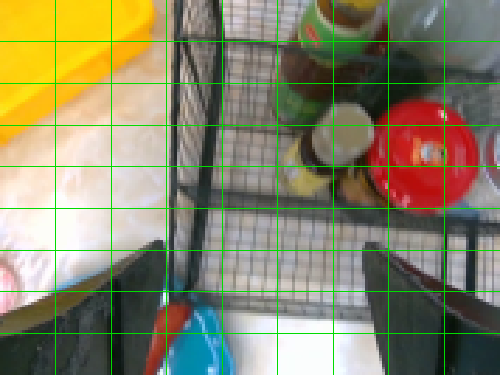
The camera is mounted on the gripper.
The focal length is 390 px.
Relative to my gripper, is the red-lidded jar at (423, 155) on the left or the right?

For the red-lidded jar at (423, 155), it's right.

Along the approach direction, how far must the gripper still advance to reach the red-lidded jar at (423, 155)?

About 7.9 cm, forward only.

